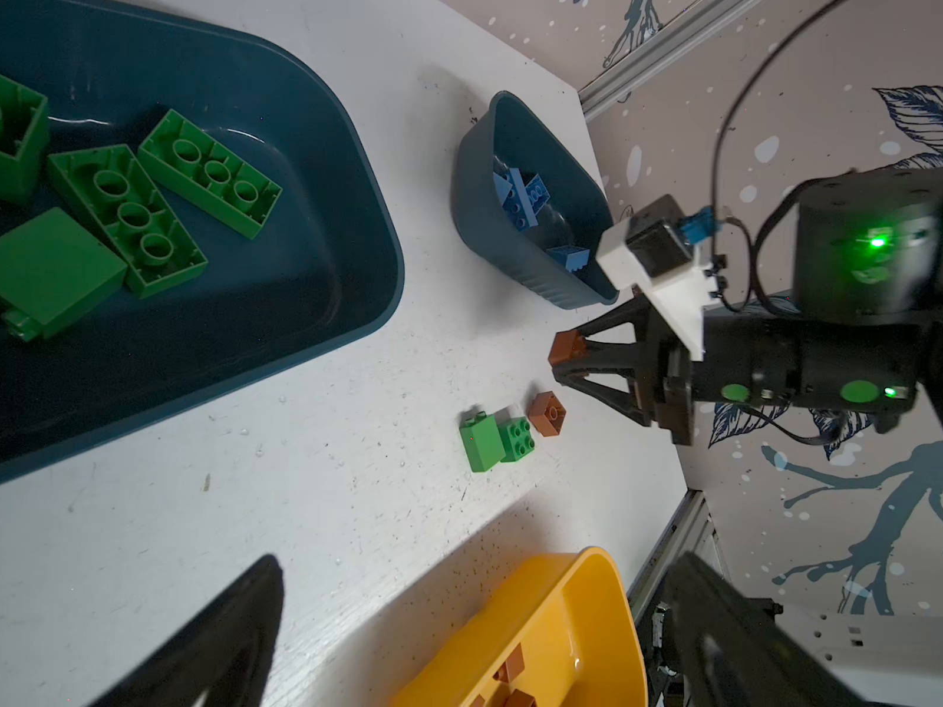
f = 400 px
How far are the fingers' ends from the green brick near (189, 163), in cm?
approximately 24.5 centimeters

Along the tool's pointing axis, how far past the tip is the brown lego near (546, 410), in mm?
approximately 280 millimeters

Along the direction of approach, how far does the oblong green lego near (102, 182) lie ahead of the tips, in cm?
approximately 14.6 centimeters

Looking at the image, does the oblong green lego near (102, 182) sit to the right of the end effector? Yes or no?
no

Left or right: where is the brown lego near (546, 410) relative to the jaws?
right

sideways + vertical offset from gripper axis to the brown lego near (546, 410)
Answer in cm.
right 7.8 centimeters / down 15.7 centimeters

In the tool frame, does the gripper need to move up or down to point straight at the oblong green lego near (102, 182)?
up

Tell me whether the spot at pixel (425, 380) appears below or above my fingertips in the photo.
above

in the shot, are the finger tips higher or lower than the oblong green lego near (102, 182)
lower

